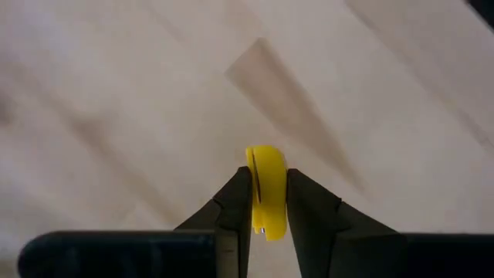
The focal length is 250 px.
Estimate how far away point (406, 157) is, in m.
0.15
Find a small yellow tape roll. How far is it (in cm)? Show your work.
Position in the image: (268, 174)
Edges: (265, 145), (273, 240)
Size in the image = sqrt((273 - 265)^2 + (240 - 145)^2) = 95 px
Actual size: about 4.0 cm
Depth = focal length * actual size / size in the image = 250 * 4.0 / 95 = 10.5 cm
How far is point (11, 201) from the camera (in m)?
0.16
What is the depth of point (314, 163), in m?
0.15
